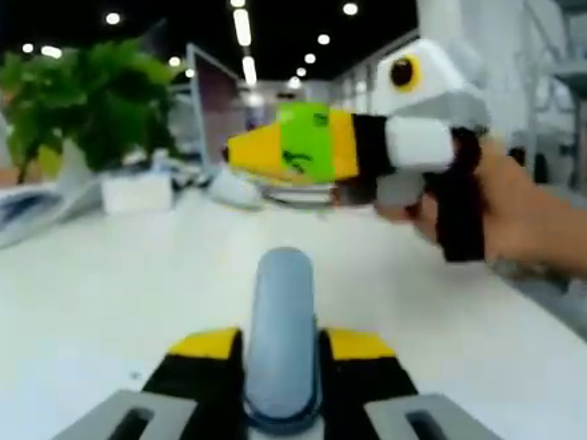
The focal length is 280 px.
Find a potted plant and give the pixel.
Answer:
(92, 108)

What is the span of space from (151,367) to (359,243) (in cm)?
21.0

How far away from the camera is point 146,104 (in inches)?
13.40

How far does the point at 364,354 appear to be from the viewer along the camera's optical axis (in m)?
0.086

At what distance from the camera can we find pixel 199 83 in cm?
44.1

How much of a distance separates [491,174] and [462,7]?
8.584 feet

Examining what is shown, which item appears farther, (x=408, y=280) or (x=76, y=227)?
(x=76, y=227)

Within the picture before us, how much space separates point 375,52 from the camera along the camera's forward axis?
470.6cm

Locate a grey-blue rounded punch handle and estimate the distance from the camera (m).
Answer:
[280,295], 0.092 m

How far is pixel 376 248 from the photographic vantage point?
25.6 centimetres

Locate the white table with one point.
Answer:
[26,320]

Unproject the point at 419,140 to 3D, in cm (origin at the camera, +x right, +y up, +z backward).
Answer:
(5.5, 3.4, -11.2)

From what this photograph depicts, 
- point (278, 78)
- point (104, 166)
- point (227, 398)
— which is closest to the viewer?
point (227, 398)

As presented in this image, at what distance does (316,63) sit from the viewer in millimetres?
5733

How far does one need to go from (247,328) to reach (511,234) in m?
0.181

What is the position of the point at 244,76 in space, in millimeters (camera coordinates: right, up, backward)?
(-1148, 3347, -6037)

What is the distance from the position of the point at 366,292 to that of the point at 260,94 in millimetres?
6737

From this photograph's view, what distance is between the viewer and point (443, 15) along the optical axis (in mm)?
1842

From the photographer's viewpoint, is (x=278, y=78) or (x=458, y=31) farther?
(x=278, y=78)

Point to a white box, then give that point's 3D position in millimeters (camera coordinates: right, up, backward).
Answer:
(136, 194), at (-213, 32, -347)

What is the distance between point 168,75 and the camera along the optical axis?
388mm
